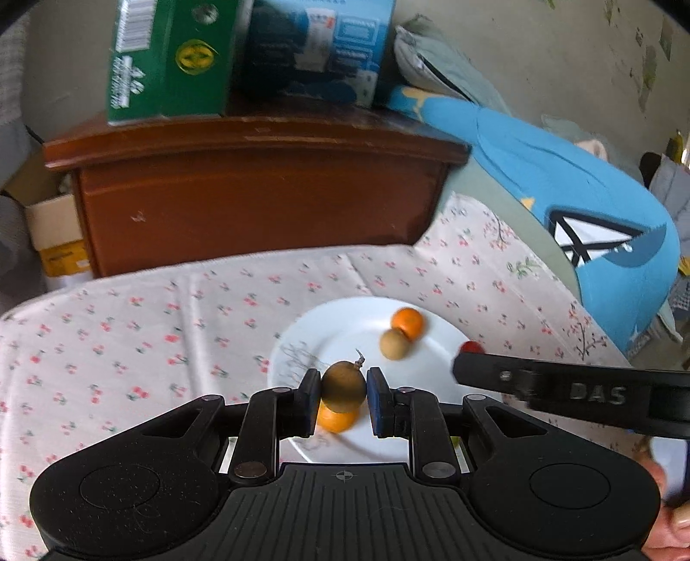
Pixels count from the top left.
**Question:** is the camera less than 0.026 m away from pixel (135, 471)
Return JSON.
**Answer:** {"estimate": false}

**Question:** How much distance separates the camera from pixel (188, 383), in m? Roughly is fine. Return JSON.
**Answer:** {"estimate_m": 0.23}

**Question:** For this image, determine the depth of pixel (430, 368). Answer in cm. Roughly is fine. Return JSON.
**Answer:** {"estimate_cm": 29}

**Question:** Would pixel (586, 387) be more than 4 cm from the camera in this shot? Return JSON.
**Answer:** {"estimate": true}

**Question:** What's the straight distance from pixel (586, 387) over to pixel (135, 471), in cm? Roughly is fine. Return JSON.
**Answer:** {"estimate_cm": 13}

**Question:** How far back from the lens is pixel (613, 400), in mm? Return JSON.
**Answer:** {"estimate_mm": 69}

